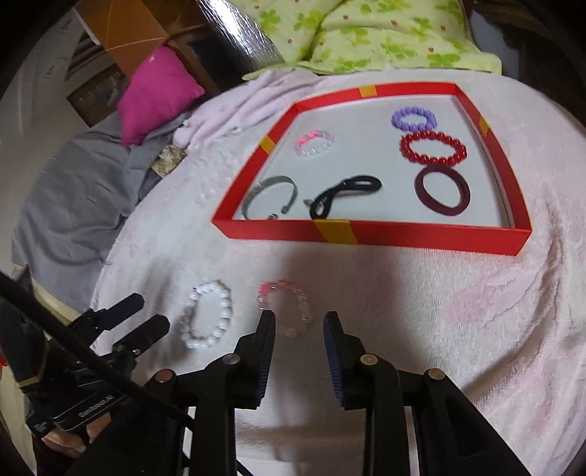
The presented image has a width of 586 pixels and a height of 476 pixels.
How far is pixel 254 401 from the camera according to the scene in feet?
0.220

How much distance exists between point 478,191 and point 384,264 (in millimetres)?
106

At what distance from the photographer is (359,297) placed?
142 millimetres

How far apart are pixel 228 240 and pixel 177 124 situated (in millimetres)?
652

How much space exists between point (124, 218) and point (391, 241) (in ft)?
2.421

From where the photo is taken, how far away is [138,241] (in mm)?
376

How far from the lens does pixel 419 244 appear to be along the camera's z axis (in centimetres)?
13.4

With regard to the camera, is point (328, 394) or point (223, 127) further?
point (223, 127)

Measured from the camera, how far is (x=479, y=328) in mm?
96

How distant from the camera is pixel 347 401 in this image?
67 millimetres

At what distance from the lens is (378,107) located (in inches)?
9.76

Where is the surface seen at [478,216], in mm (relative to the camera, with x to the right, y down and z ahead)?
(134, -31, 125)

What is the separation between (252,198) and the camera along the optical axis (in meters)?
0.243

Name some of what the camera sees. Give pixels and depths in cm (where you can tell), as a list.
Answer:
- pale pink bead bracelet (288,306)
- red tray (370,234): 14.4 cm
- white bead bracelet (209,318)

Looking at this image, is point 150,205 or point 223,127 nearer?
point 150,205

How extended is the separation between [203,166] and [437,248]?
434 millimetres

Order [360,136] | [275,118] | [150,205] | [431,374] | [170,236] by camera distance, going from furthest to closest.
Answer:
[150,205] → [275,118] → [170,236] → [360,136] → [431,374]

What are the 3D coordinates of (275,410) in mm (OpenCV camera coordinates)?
(-14, 102, 126)
